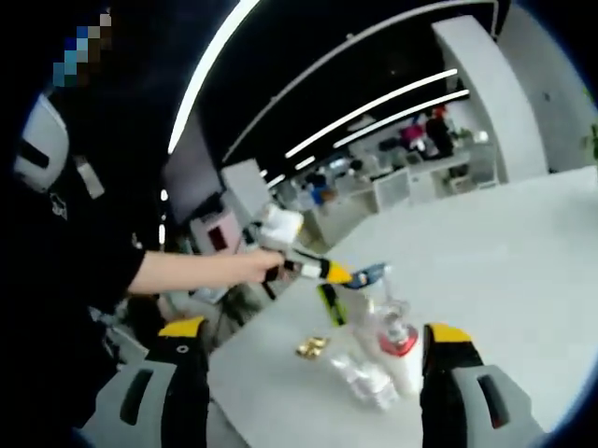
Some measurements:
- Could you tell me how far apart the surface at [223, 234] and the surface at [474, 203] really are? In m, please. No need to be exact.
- 1.1 metres.
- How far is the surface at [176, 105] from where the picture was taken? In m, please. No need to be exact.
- 1.6 metres.
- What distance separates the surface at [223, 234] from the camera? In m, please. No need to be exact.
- 0.8 metres.
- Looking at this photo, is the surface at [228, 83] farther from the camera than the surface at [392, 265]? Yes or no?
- Yes.
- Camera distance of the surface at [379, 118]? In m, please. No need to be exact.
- 4.2 metres.
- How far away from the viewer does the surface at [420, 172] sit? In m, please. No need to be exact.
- 2.1 metres.
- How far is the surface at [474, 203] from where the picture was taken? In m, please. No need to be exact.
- 0.6 metres.
